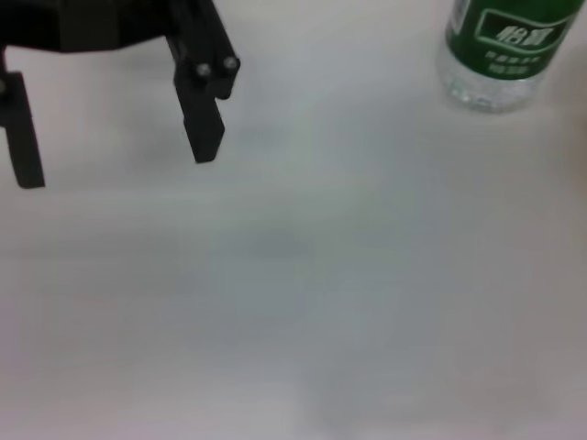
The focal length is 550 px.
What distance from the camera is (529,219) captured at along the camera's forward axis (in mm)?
292

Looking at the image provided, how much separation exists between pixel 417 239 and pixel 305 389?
0.095 m

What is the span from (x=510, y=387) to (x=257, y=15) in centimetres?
26.6

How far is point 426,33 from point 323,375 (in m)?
0.230

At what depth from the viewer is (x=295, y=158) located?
307 millimetres

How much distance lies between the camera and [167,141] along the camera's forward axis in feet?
1.018

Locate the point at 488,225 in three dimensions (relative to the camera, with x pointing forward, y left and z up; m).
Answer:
(0.289, -0.098, -0.002)

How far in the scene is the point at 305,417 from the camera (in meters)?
0.239

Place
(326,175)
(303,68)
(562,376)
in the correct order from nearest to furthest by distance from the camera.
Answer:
(562,376) < (326,175) < (303,68)

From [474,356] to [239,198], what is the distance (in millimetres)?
139

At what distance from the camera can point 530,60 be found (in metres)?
0.287

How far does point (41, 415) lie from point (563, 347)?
23.2 centimetres

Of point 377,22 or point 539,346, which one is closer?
point 539,346

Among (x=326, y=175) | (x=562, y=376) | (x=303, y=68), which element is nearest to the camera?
(x=562, y=376)

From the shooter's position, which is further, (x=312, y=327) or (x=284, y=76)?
(x=284, y=76)

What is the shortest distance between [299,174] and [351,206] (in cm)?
3.4

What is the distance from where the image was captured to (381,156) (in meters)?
0.309

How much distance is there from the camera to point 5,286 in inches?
10.44

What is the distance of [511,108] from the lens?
32.8cm

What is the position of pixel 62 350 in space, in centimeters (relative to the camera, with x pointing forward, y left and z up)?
(25.1, 10.6, -5.8)

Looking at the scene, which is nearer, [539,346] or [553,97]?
[539,346]

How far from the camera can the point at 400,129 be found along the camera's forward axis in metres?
0.319

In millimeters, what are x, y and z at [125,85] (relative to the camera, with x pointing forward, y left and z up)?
(330, 103, 80)
